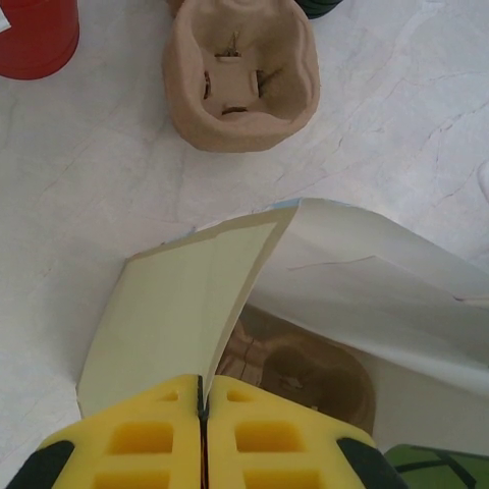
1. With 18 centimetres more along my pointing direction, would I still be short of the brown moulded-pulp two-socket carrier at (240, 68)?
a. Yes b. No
a
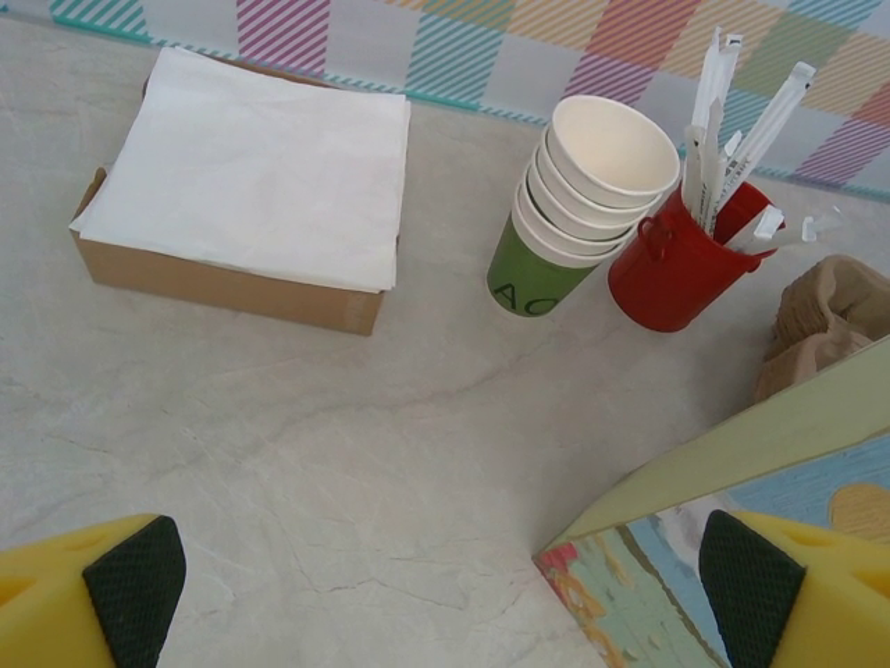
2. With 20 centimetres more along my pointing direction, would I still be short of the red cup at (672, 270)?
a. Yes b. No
a
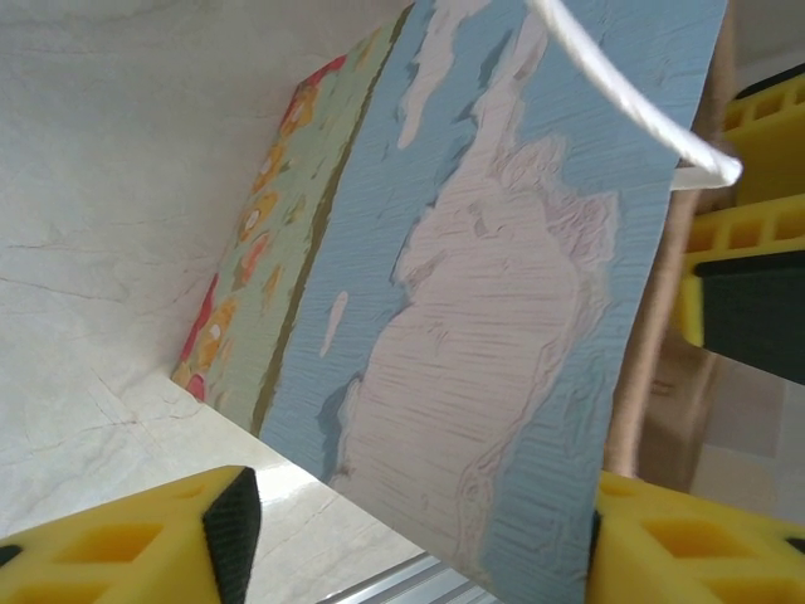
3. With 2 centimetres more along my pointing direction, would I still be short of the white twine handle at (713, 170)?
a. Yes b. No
b
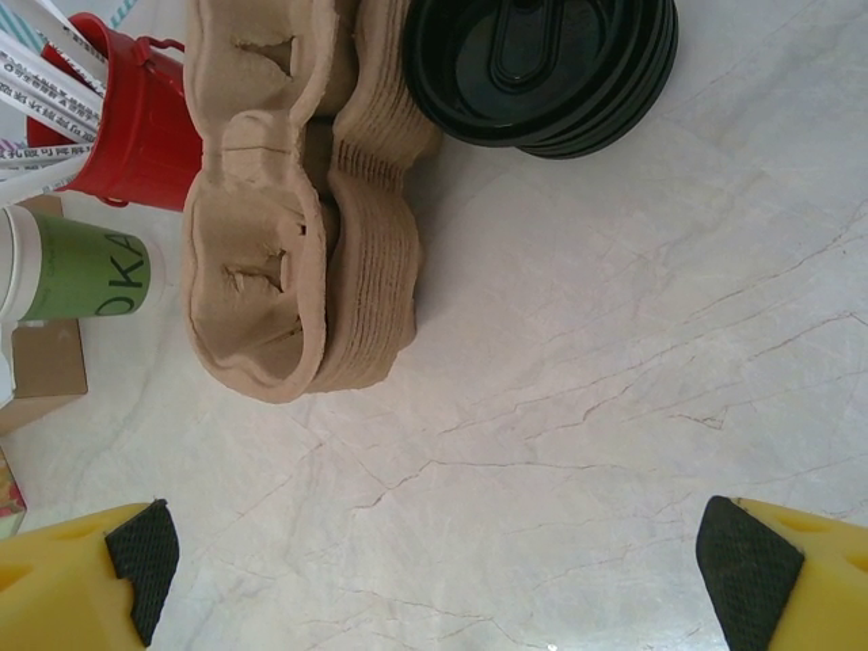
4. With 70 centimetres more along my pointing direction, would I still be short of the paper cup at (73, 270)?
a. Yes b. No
b
